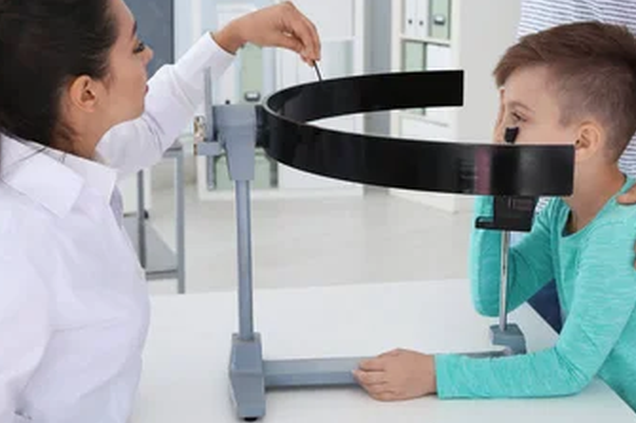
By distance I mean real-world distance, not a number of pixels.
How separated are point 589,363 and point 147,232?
253cm

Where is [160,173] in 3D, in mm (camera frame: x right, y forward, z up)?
(-701, 5632, 168)

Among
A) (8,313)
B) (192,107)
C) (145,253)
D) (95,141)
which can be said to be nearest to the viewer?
(8,313)

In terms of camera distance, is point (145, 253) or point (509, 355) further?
point (145, 253)

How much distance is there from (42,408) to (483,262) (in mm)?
681

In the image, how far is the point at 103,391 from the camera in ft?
4.91

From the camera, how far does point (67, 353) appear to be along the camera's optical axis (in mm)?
1468

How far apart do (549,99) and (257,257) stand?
3024 mm

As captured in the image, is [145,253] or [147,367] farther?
[145,253]

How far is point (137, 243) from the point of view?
3709 mm

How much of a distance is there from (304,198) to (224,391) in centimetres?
389

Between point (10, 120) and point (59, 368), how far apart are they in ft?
1.00

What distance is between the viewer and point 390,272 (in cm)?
439

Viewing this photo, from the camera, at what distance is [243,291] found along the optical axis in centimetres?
161

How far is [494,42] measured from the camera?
5258 millimetres

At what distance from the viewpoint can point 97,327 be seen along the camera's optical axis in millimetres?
1482

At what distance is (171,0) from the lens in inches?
146

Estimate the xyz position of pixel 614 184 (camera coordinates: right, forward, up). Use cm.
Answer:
(40, 168, 4)

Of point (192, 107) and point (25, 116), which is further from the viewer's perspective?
point (192, 107)

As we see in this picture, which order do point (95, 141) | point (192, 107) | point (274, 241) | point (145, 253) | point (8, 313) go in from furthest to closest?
point (274, 241) → point (145, 253) → point (192, 107) → point (95, 141) → point (8, 313)

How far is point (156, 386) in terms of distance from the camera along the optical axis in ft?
5.37

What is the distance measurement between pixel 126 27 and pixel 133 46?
0.03 metres

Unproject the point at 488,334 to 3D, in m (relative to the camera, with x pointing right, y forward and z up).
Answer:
(0.25, 1.81, -0.18)
